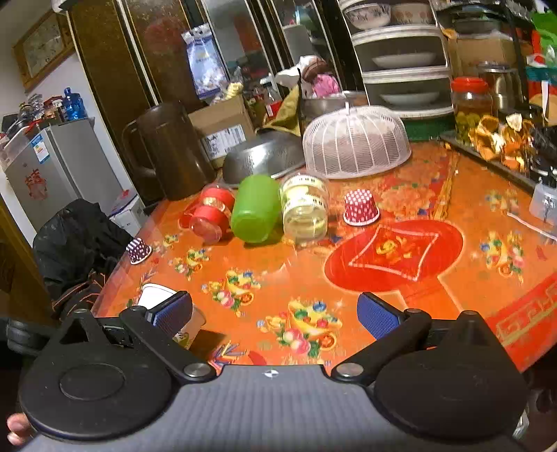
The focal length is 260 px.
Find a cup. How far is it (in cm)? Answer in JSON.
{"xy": [256, 212], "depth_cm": 33.0}
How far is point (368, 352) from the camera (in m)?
0.064
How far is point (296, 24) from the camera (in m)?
0.937
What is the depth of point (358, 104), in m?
0.654
